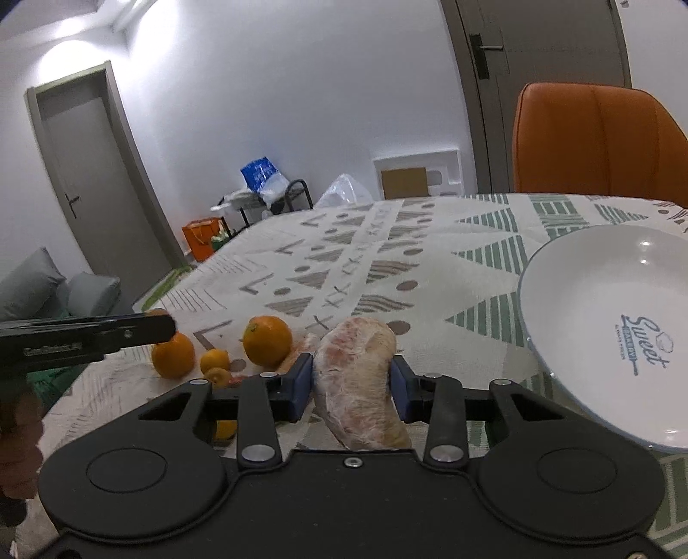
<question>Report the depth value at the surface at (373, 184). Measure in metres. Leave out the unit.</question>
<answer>1.74</answer>
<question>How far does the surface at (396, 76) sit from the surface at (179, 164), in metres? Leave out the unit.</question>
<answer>1.82</answer>
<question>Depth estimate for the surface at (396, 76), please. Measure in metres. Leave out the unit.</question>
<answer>1.34</answer>
